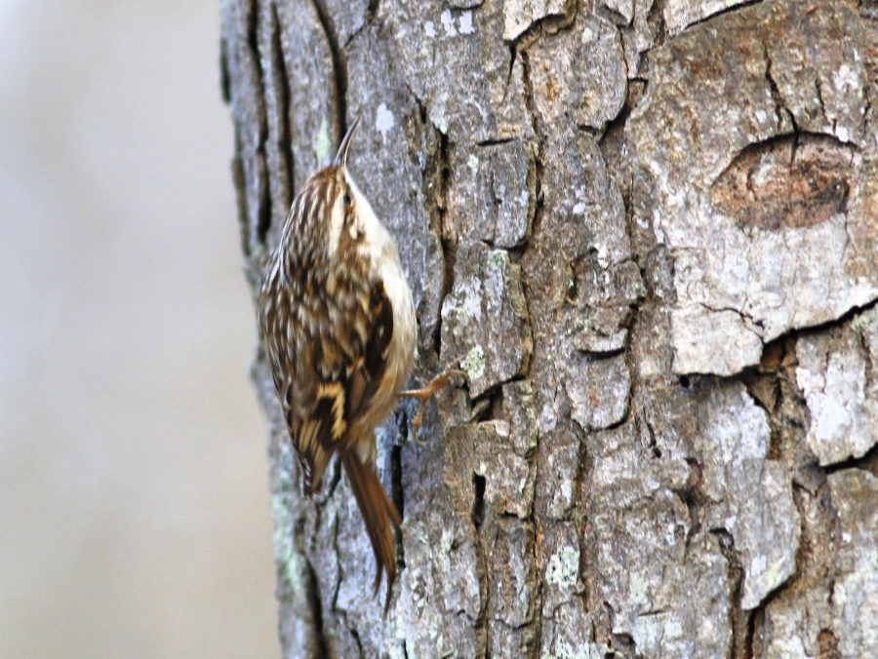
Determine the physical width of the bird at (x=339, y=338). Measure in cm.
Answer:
About 3.6 cm.
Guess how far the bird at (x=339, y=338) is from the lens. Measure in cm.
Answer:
The bird at (x=339, y=338) sits about 34.2 cm away.
